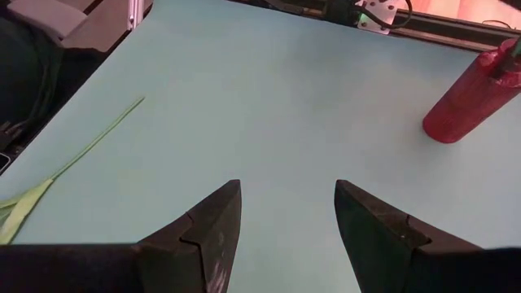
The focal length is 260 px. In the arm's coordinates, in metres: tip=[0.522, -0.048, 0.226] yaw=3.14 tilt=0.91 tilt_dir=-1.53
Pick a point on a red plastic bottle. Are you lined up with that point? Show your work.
Red plastic bottle: pixel (487, 85)
Spot straight below the gripper: (284, 265)
Offset right in the image ≈ 0.203 m
Offset up in the image ≈ 0.145 m
Image right, in the arm's axes = (cos(yaw), sin(yaw)) = (cos(3.14), sin(3.14)) = (-1.000, 0.002)
Image up, in the arm's axes = (-sin(yaw), cos(yaw)) = (-0.002, -1.000)
Move = offset right · image right + offset up · image up = 0.203 · (-1.000, 0.002) + 0.145 · (-0.002, -1.000) = (-0.203, -0.145) m
Target = tip + move = (0.522, -0.048) + (-0.203, -0.145) = (0.319, -0.193) m
Length of the move = √((-0.203)² + (-0.145)²) = 0.249 m
Lined up (within 0.02 m)? 0.249 ≥ 0.02, so no
